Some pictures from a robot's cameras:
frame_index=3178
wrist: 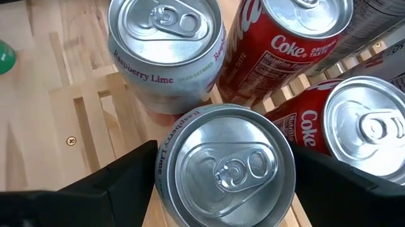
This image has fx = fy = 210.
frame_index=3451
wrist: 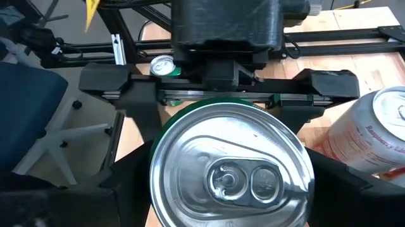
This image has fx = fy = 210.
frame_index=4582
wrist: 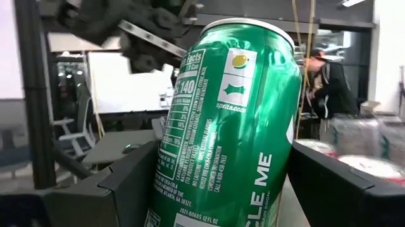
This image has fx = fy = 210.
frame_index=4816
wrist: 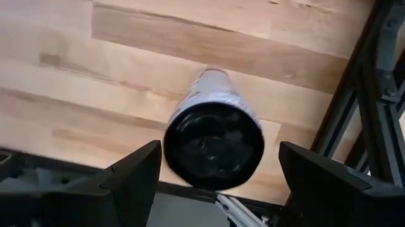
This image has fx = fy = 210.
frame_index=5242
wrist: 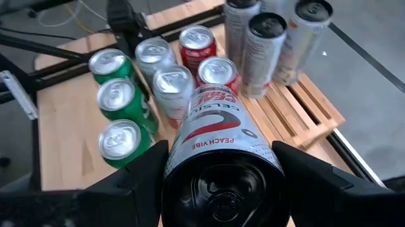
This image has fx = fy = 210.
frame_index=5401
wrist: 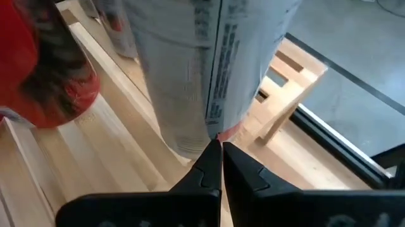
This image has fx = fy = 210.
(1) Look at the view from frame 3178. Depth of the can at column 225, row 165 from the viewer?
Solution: The scene depth at the can at column 225, row 165 is 8.4cm.
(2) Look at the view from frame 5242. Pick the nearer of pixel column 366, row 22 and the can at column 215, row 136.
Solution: Between pixel column 366, row 22 and the can at column 215, row 136, the one that comes first in depth is the can at column 215, row 136.
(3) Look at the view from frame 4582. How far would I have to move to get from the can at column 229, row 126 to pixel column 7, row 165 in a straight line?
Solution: A straight line from the can at column 229, row 126 to pixel column 7, row 165 would be 341.1cm long.
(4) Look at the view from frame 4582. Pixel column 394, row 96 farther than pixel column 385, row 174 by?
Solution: How much farther pixel column 394, row 96 is than pixel column 385, row 174 from the camera: 372.0cm.
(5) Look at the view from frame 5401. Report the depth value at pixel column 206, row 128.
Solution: Relative to the camera, pixel column 206, row 128 sits at a depth of 10.3cm.
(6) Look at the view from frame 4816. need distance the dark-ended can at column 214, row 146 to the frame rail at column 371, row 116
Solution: The vector from the dark-ended can at column 214, row 146 to the frame rail at column 371, row 116 has a length of 17.8cm.
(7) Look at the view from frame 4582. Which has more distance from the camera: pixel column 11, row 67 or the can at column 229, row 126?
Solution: Of the can at column 229, row 126 and pixel column 11, row 67, the one with the larger depth is pixel column 11, row 67.
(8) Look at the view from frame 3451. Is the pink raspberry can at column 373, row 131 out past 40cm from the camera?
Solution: No.
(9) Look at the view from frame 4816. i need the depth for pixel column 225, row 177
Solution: The depth of pixel column 225, row 177 is 11.3cm.
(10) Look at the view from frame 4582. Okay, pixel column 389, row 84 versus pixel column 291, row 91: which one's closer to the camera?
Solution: Of pixel column 389, row 84 and pixel column 291, row 91, the shallower in depth is pixel column 291, row 91.
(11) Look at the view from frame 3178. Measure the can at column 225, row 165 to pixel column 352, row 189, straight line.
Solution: The direct distance between the can at column 225, row 165 and pixel column 352, row 189 works out to 4.3cm.
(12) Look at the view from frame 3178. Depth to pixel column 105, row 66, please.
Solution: Pixel column 105, row 66 sits 39.5cm from the camera.
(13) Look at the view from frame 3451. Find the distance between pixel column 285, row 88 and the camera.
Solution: The range from the camera to pixel column 285, row 88 is 14.8cm.
